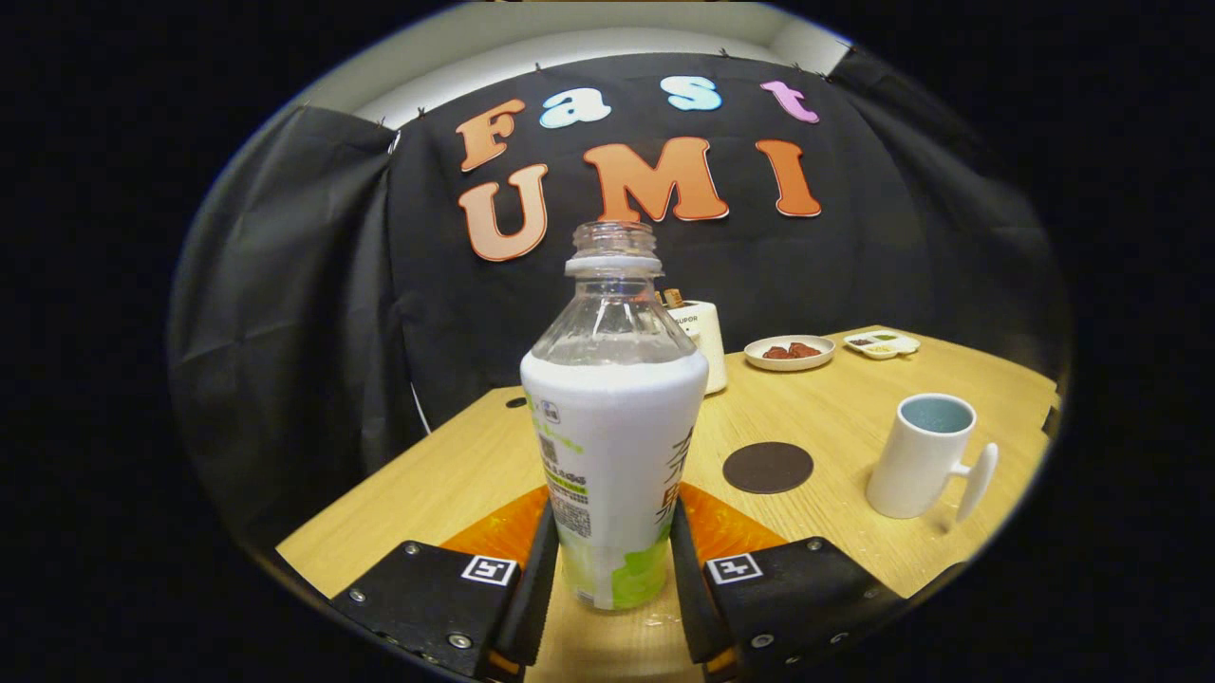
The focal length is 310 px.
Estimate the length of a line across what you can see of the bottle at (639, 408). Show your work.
Physical span ≈ 5.2 cm
Edge pixels: (537, 432), (703, 394)
Span in the image = √((703 - 537)² + (432 - 394)²) = 170 px
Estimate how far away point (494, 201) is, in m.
0.710
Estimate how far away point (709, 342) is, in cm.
46.3
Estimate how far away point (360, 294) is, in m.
0.641
